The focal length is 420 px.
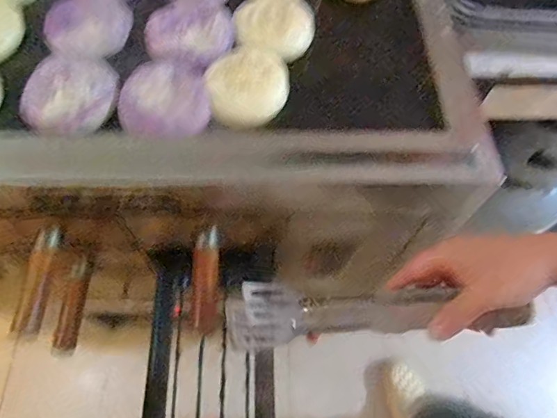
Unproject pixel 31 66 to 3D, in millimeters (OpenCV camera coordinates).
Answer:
(-294, -170, 488)

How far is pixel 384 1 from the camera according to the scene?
55.7 centimetres

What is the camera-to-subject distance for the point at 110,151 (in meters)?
0.44

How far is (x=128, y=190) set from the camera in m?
0.44

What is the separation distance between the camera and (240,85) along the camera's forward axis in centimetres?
47.5

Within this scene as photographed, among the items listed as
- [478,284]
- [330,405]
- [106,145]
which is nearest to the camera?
[478,284]

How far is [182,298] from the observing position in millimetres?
629

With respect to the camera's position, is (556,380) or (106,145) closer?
(106,145)

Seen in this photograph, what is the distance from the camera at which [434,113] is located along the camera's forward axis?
46.7 cm

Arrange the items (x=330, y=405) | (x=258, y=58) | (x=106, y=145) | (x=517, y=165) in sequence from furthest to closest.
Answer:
(x=330, y=405) → (x=517, y=165) → (x=258, y=58) → (x=106, y=145)

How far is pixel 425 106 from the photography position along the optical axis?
1.550 ft

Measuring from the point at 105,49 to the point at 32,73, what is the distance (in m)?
0.09

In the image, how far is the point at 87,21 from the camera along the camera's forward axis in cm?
51.9

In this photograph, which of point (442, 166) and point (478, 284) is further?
point (442, 166)

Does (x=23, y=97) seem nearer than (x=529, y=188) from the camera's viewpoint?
Yes

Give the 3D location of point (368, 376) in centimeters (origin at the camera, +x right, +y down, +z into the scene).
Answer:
(25.9, 48.7, 125.6)

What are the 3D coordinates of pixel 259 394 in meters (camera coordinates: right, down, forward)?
(-0.028, 0.258, 0.594)

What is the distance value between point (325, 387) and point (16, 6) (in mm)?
1182

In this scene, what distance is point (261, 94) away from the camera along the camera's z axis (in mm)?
473

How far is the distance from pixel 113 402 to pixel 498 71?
1692 millimetres

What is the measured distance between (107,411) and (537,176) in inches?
63.72

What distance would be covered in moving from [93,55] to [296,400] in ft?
3.61

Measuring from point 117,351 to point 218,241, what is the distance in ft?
4.63
